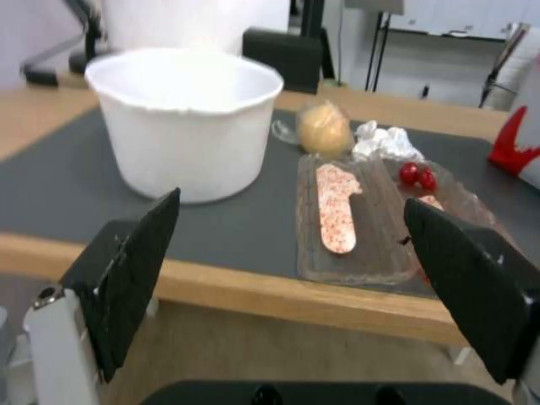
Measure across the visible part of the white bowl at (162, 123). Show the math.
Physical size ~ 17.0 cm
Endpoints: (104, 117), (267, 134)
Apparent size = sqrt((267 - 104)**2 + (134 - 117)**2) = 164 px
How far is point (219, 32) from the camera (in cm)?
78.4
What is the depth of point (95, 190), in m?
0.300
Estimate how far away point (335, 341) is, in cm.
113.8
